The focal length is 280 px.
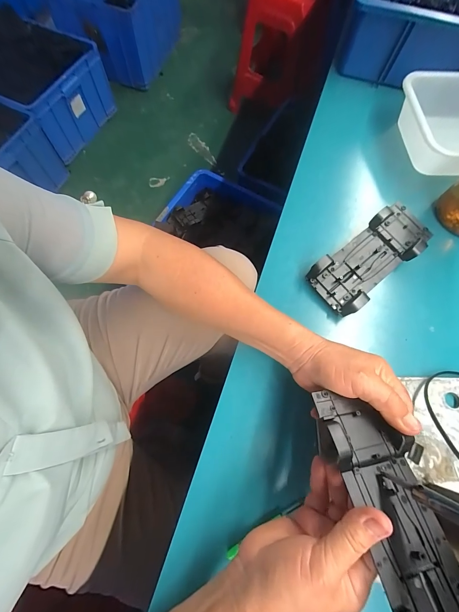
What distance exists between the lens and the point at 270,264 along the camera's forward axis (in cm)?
37.8

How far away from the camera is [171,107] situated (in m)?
1.359

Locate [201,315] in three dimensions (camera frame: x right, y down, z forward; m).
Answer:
(-0.033, 0.011, 0.324)

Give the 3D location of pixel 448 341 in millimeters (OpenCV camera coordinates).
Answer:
(288, 46, 363)

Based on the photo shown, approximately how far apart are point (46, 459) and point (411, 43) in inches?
29.05

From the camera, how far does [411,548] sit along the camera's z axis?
20.9 centimetres

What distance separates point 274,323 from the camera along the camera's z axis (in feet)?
0.948

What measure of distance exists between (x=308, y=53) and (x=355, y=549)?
1.661 metres

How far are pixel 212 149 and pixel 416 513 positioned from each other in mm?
1500

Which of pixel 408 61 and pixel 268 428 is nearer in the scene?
pixel 268 428

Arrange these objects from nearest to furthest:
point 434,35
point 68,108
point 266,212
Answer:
point 434,35
point 266,212
point 68,108

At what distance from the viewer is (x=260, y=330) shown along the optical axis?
0.965 feet

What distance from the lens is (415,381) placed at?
338 mm

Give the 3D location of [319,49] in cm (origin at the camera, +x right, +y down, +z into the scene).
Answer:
(39.4, -112.0, 120.7)

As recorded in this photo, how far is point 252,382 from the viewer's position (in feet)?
1.095

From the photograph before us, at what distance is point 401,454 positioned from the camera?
0.804ft

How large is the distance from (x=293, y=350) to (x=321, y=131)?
38.8 cm

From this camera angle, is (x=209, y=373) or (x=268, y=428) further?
(x=209, y=373)

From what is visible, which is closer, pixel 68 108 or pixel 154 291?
pixel 154 291

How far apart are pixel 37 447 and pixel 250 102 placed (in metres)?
1.622

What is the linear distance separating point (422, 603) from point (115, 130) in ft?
5.429

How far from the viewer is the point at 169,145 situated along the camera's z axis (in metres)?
1.285

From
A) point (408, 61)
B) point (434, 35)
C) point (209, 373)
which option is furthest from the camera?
point (209, 373)
